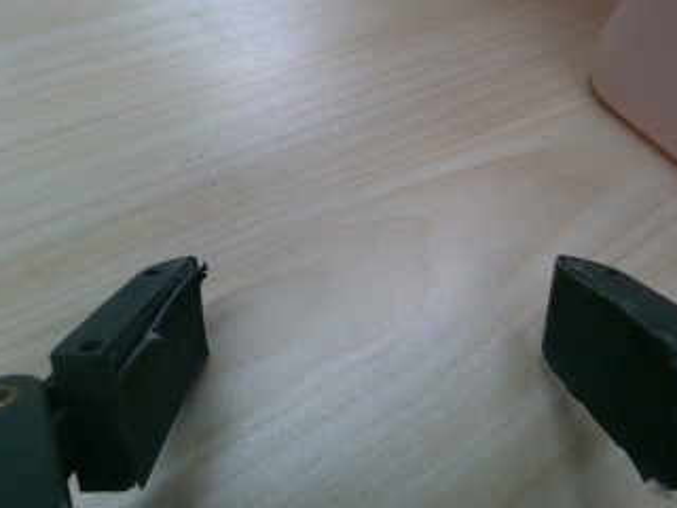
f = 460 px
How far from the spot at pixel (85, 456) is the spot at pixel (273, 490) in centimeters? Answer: 4.2 cm.
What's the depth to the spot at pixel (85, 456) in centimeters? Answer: 6.1 cm.
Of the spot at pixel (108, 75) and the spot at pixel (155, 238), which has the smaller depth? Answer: The spot at pixel (155, 238).
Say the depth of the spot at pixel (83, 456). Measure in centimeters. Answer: 6.0 cm.
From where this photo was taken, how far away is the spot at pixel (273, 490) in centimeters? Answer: 9.1 cm.
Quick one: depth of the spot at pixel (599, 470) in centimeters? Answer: 9.6 cm.
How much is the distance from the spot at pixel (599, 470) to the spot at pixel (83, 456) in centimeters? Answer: 9.8 cm.
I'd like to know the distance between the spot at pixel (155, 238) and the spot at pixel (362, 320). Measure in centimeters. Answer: 5.7 cm.
